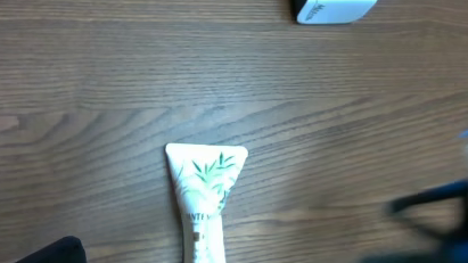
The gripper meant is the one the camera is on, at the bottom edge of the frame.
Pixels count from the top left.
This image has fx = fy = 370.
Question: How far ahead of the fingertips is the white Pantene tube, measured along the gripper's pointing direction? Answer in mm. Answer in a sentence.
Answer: Ignoring sideways offset, the white Pantene tube is ahead of the fingertips along the gripper's axis by 244 mm.

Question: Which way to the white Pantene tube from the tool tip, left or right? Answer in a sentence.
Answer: To grasp the white Pantene tube, the jaws have to slide left.

